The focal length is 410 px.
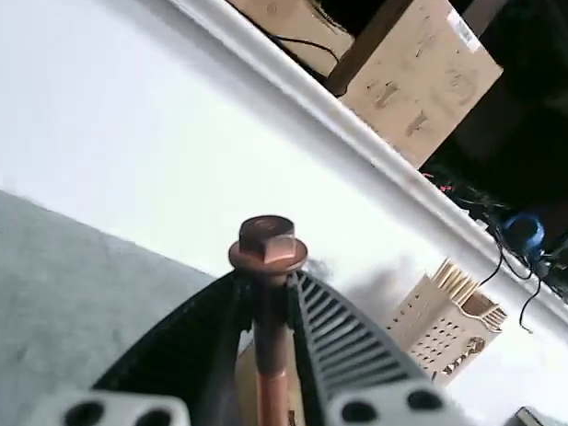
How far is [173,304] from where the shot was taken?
42.2 centimetres

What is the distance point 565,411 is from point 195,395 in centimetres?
156.7

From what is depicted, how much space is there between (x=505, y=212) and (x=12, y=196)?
2.812ft

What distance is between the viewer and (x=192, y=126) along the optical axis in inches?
17.80

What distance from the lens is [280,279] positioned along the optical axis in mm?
125

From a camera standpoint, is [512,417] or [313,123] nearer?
[313,123]

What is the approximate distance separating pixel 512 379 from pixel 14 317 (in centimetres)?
110.4

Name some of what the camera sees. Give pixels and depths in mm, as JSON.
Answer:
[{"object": "copper-coloured bolt", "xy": [268, 247], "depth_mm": 121}]

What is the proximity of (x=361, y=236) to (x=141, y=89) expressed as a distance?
37.3cm

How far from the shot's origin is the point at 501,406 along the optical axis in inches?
42.00

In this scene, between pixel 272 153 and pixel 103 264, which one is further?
pixel 272 153

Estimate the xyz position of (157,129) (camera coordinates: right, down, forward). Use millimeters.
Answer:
(-133, -89, 438)

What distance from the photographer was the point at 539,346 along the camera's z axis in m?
0.99

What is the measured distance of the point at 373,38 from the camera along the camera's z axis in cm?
55.2

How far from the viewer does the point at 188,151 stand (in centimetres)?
46.2

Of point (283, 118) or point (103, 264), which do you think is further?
point (283, 118)

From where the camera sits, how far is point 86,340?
1.000 feet

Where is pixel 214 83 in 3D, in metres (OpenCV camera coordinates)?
(-0.074, -0.139, 0.443)
